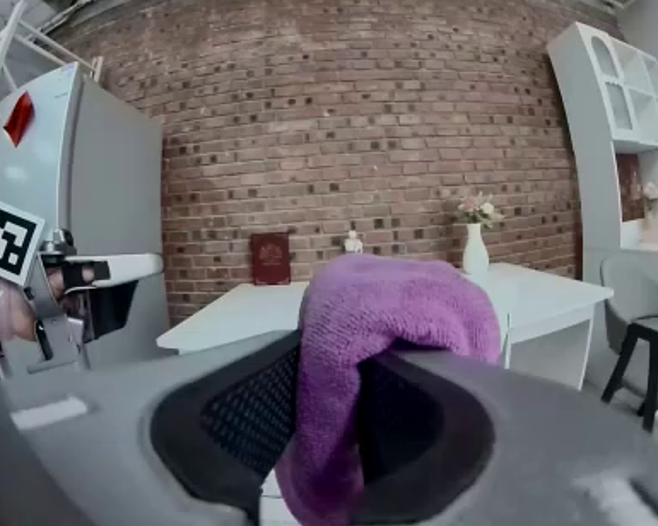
Compute the depth of the point at (156,209) in camera coordinates. Report lengths in centimeters.
101.5
How far does the camera sit from the point at (214,234) (centimeters)?
113.4
Based on this photo, what's the distance between the point at (214,234) and the point at (481,200) (centimeters)?
115.4
The point at (481,200) closer than 50 cm to the lens? Answer yes or no.
No.
